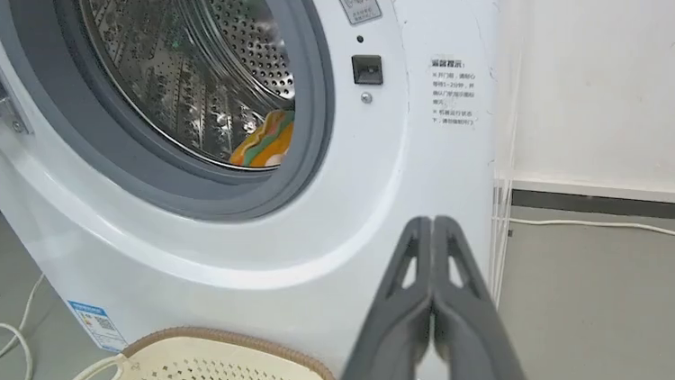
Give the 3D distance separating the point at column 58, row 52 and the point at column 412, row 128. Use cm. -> 39.7 centimeters or so.
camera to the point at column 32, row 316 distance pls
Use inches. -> That's 36.1 inches.
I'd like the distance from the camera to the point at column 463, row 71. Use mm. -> Estimated at 285 millimeters.
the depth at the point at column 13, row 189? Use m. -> Estimated at 0.583 meters.
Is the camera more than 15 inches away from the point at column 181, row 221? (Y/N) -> Y
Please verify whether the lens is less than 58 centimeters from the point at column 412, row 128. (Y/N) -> Y
